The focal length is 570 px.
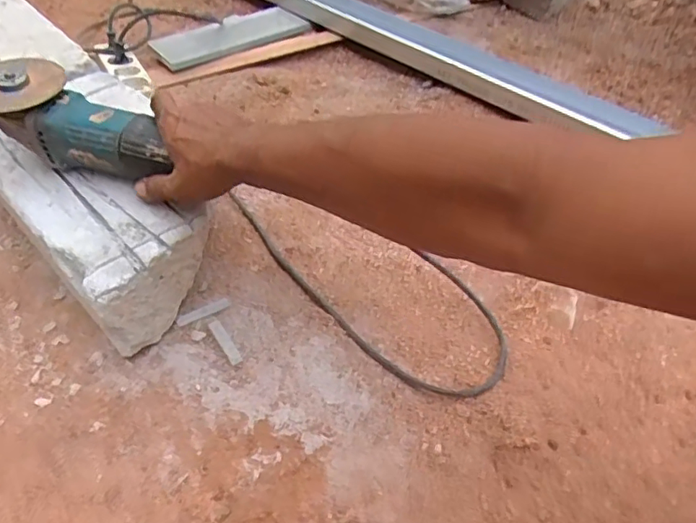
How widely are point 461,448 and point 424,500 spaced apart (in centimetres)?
6.1

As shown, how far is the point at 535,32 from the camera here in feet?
3.40

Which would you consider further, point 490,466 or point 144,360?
point 144,360

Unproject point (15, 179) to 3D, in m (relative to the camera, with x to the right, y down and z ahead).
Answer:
(-0.345, -0.085, 0.596)

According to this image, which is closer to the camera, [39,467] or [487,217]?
[487,217]

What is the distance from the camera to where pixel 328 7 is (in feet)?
3.28

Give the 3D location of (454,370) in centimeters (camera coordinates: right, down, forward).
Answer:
(10.7, 10.9, 57.6)

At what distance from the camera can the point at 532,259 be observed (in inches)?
11.59

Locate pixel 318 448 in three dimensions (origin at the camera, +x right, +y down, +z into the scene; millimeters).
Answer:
(-26, 165, 505)

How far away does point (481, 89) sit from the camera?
0.84 metres

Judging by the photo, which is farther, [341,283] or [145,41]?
[145,41]

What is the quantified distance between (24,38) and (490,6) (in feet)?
2.55

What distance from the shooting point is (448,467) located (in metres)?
0.50

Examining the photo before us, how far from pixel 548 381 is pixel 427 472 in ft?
0.52

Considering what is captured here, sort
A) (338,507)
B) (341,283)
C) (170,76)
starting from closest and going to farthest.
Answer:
1. (338,507)
2. (341,283)
3. (170,76)

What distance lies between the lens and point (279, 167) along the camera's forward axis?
1.337ft

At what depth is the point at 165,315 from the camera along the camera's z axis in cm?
56.6

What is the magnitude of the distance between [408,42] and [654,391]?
628 mm

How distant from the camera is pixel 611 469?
0.51m

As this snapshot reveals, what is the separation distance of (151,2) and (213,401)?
95.3 centimetres

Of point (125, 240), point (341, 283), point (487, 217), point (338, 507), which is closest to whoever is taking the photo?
point (487, 217)

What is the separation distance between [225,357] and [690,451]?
44.7cm

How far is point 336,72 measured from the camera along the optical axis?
0.96 metres
